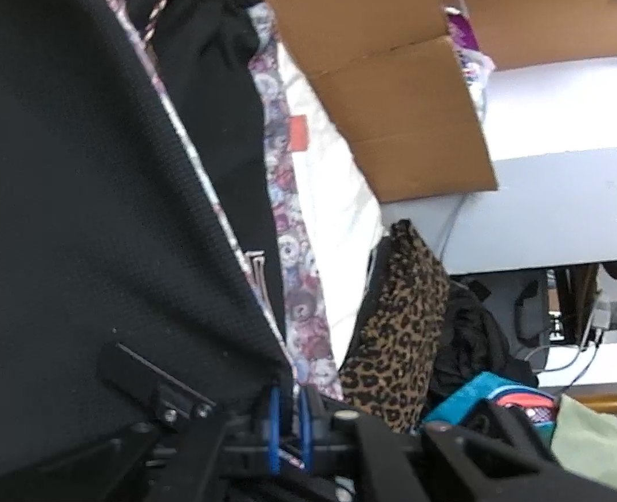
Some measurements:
From the viewpoint of this photo, point column 544, row 152 is 523 millimetres away.
The estimated distance from point column 544, row 152 to point column 391, row 144 is 221 millimetres.
Looking at point column 333, row 269 and point column 602, row 242, the camera sits closer to point column 333, row 269.
The distance of point column 602, row 242 from point column 613, row 179 is about 113 millimetres.
The distance between the lens and point column 391, row 144 is 579 millimetres.
The scene depth at point column 613, row 179 is 499 millimetres.
In camera coordinates, point column 503, row 412 has a depth of 168 millimetres.
The estimated depth of point column 379, row 301 from the camera is 540 millimetres.
